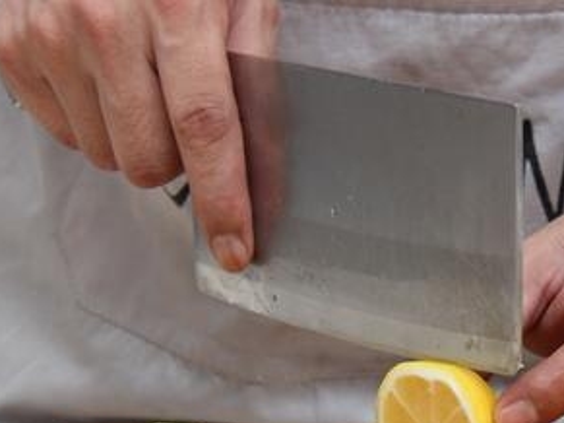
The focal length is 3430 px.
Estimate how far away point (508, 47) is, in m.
1.234
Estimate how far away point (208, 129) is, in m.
1.143
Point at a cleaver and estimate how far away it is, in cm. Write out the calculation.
Pixel: (380, 216)
Edges: (229, 61), (520, 325)
Apparent size = sqrt((520 - 229)**2 + (325 - 61)**2) = 393 px
True size ~ 13.1 cm
Depth = focal length * true size / apparent size = 3430 * 13.1 / 393 = 114.3 cm
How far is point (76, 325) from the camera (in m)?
1.305
